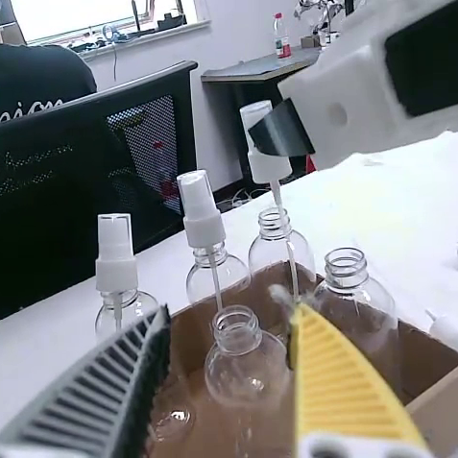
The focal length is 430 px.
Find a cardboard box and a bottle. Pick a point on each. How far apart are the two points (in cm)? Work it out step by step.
Cardboard box: pixel (434, 412), depth ~ 20.5 cm
Bottle: pixel (246, 369), depth ~ 19.5 cm
Gap across the image ~ 9.3 cm
Depth gap = 20.5 - 19.5 = 1.0 cm
Straight-line distance = sqrt(gap across the image**2 + depth gap**2) = sqrt(9.3**2 + 1.0**2) = 9.4 cm
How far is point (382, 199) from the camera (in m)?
0.512
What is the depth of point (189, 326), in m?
0.319
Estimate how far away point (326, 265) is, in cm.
21.9
